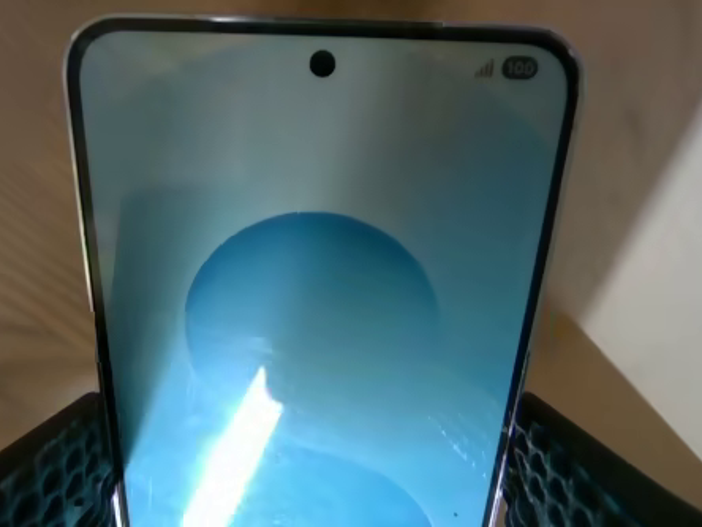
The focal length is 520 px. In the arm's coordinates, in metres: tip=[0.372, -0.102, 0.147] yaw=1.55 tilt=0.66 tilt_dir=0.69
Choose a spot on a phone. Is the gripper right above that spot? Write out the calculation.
Phone: pixel (320, 160)
Going straight down, the gripper lands at: (296, 425)
Offset right in the image ~ 0.015 m
Offset up in the image ~ 0.042 m
Image right, in the arm's axes = (cos(yaw), sin(yaw)) = (cos(1.55), sin(1.55)) = (0.021, 1.000)
Image up, in the arm's axes = (-sin(yaw), cos(yaw)) = (-1.000, 0.021)
Move = offset right * image right + offset up * image up = 0.015 * (0.021, 1.000) + 0.042 * (-1.000, 0.021) = (-0.042, 0.016) m
New position = tip + move = (0.372, -0.102) + (-0.042, 0.016) = (0.330, -0.086) m
Length of the move = sqrt((-0.042)**2 + 0.016**2) = 0.045 m
Lined up (within 0.02 m)? 0.045 >= 0.02, so no
